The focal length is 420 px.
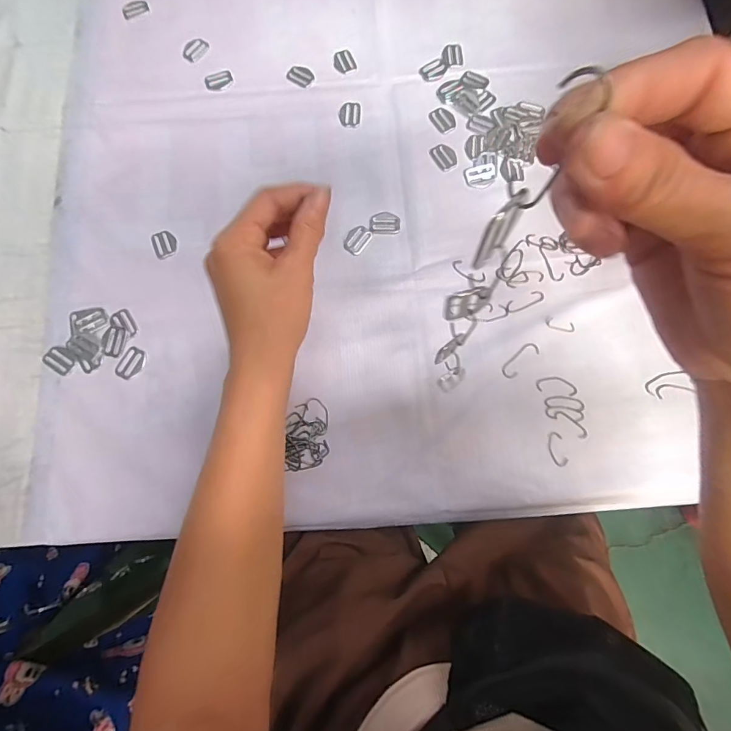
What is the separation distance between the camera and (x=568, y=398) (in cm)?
41.1

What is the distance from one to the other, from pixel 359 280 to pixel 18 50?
52.2 centimetres

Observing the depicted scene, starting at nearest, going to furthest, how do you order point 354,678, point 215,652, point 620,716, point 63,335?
point 215,652 < point 620,716 < point 354,678 < point 63,335

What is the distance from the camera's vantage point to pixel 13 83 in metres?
0.502

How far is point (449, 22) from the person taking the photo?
0.511 m

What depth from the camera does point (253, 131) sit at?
1.578ft

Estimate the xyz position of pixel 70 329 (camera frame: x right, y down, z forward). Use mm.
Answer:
(-303, -37, 429)

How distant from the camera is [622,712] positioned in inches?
10.31

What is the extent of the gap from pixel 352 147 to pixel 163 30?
288mm

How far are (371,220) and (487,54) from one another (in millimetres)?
256

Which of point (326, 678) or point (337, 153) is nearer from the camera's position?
point (326, 678)

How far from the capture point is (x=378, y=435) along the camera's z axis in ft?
1.333

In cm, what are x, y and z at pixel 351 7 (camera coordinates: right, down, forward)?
(-1.7, -44.5, 51.8)

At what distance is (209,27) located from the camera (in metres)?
0.515

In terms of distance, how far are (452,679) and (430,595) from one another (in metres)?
0.104

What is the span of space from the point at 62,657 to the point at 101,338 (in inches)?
15.64

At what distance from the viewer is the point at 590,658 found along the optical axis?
278mm

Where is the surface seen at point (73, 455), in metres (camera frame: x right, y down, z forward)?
(-0.283, 0.087, 0.404)

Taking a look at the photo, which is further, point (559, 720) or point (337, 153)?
point (337, 153)

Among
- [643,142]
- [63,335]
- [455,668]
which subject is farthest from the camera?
[63,335]

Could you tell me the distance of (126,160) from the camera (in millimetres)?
471

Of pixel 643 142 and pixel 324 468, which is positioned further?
pixel 324 468

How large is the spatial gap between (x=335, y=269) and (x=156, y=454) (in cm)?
25.9
